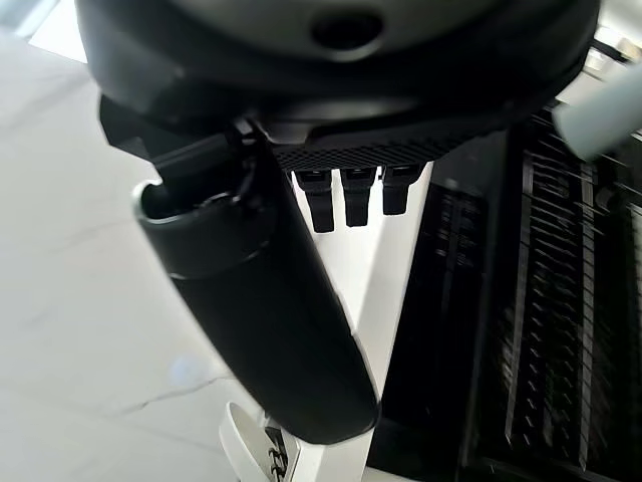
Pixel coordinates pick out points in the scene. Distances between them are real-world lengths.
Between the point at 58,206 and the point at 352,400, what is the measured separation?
69.6 centimetres

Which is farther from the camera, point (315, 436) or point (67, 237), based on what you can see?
point (67, 237)

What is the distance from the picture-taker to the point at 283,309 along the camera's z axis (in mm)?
67

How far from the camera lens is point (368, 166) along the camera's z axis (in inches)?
3.37

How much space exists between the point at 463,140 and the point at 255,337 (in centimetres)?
6.2

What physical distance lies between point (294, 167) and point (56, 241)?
645 mm

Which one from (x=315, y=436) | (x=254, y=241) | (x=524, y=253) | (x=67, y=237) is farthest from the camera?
(x=67, y=237)

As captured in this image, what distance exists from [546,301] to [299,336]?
1.492 ft

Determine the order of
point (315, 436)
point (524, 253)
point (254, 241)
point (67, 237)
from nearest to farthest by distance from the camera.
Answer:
point (254, 241), point (315, 436), point (524, 253), point (67, 237)

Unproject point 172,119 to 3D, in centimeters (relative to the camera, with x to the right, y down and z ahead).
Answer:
(-2.7, -2.3, 5.5)

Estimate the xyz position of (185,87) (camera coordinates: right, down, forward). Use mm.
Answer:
(-22, -27, 50)

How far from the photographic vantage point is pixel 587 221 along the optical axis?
0.458 metres

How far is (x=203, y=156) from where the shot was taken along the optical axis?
0.057 meters

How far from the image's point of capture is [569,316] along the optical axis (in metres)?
0.405

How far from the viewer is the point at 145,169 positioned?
616 mm

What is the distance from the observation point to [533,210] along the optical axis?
1.458 ft

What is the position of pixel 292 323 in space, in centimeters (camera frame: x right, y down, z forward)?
(-0.6, 1.7, 6.9)

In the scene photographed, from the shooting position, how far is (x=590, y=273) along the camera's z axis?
433 mm

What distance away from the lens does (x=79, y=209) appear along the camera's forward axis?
567 mm

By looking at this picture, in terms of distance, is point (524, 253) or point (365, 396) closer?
point (365, 396)

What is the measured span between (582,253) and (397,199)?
0.451 m

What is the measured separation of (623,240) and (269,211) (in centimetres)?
62.0

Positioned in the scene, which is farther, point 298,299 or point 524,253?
point 524,253
